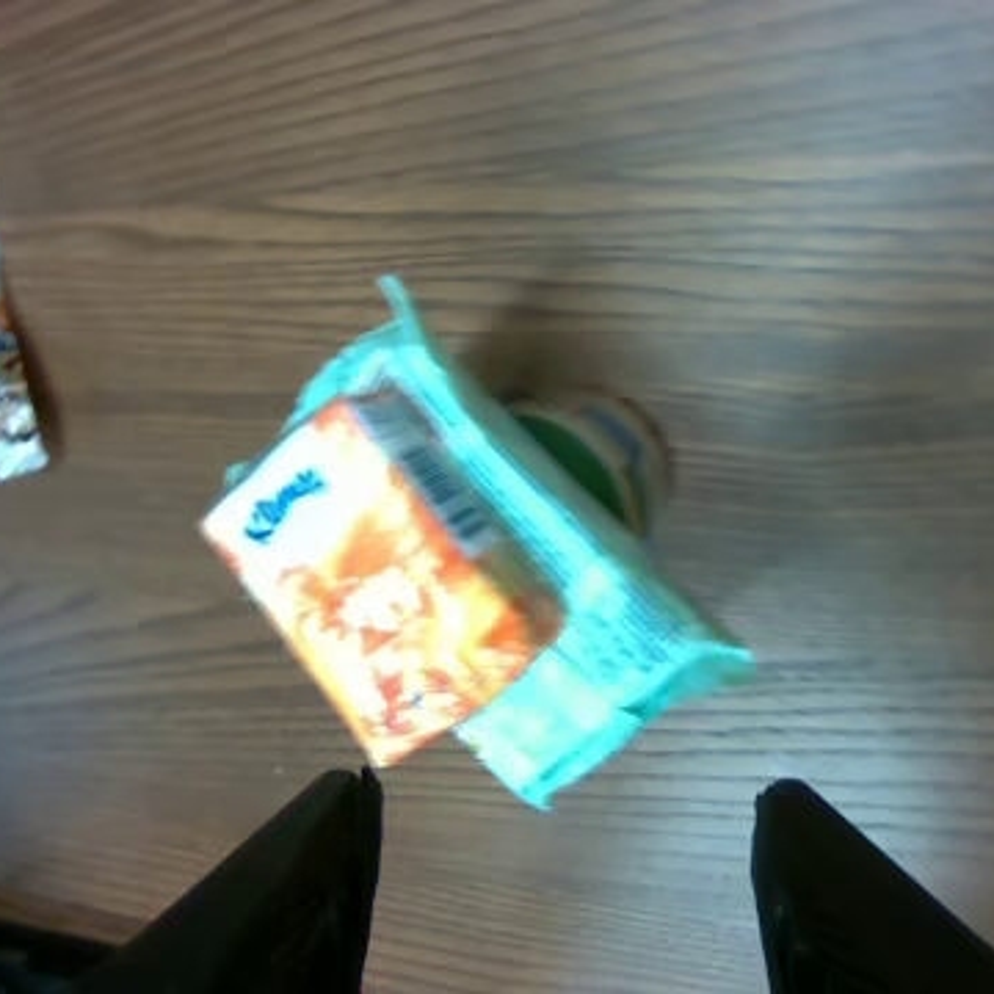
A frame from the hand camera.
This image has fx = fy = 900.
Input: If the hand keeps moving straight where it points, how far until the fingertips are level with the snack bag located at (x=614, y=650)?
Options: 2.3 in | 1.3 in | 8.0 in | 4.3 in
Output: 4.3 in
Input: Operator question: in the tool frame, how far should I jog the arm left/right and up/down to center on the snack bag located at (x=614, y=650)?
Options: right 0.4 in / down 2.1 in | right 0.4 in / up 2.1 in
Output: right 0.4 in / down 2.1 in
